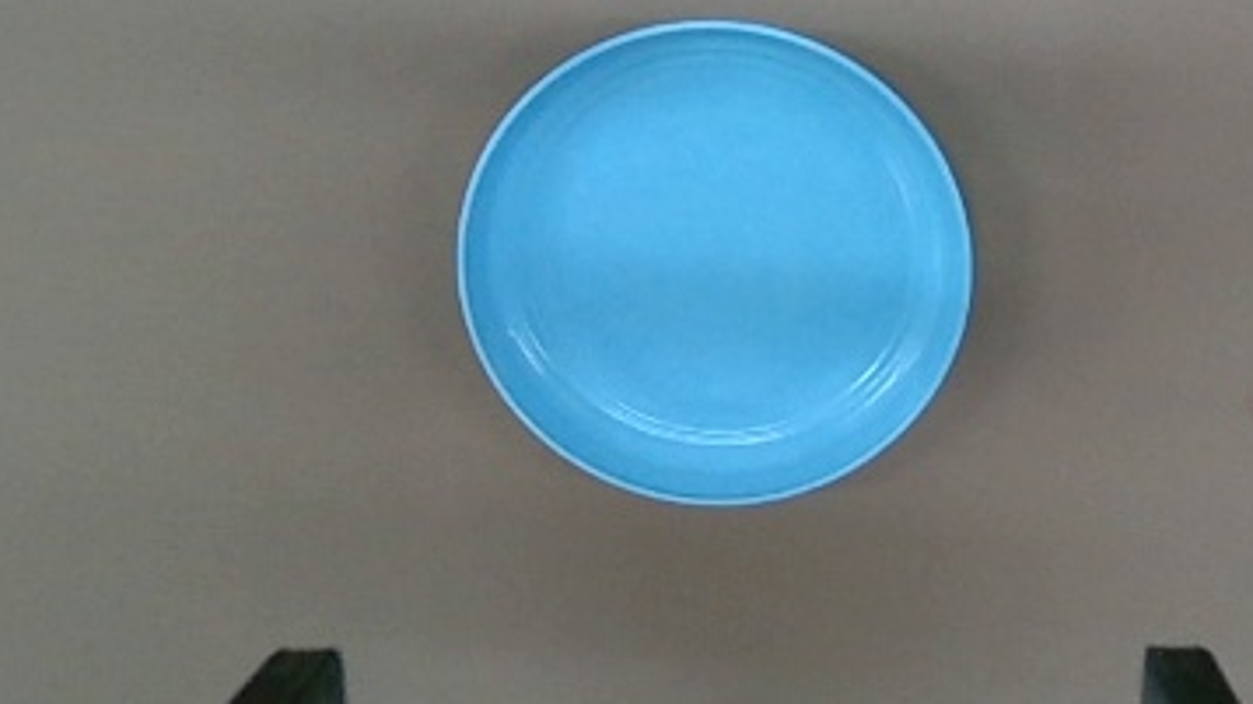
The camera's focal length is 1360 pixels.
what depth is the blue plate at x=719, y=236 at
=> 21.4 in.
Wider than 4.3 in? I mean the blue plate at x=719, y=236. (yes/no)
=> Yes.
